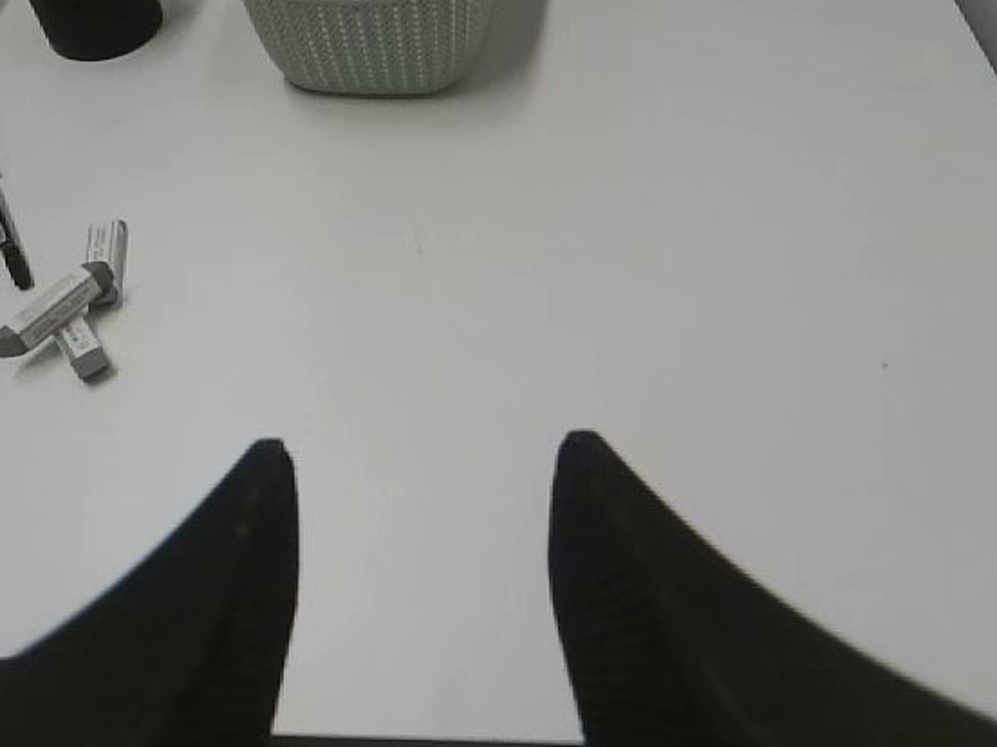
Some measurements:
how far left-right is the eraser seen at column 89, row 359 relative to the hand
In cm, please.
Left 15.2 centimetres.

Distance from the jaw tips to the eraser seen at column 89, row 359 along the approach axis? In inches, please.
10.7 inches.

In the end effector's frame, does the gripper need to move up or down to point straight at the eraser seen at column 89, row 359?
Down.

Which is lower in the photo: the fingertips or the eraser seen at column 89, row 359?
The fingertips.

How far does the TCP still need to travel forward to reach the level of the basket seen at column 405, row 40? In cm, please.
41.1 centimetres.

